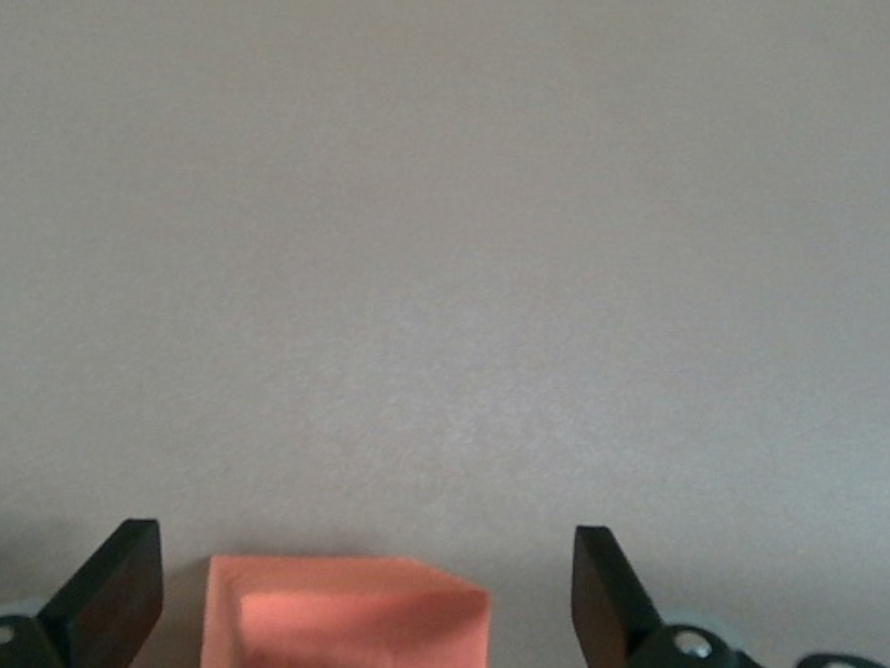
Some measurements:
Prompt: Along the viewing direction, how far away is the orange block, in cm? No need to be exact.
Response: 16 cm

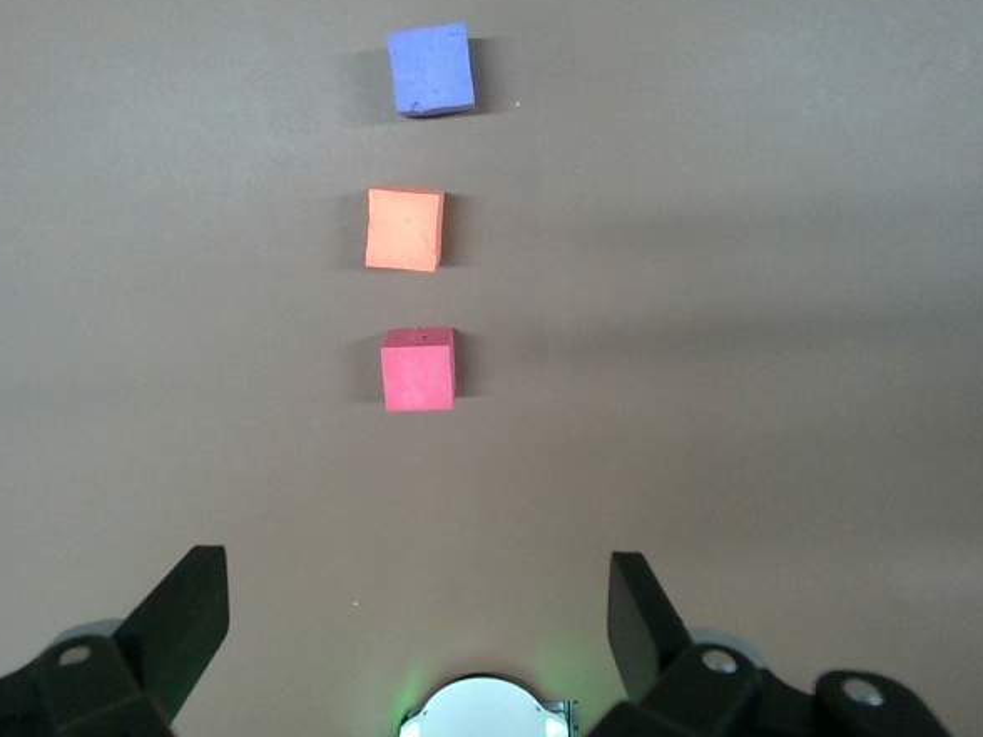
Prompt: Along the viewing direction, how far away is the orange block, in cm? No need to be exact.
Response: 53 cm

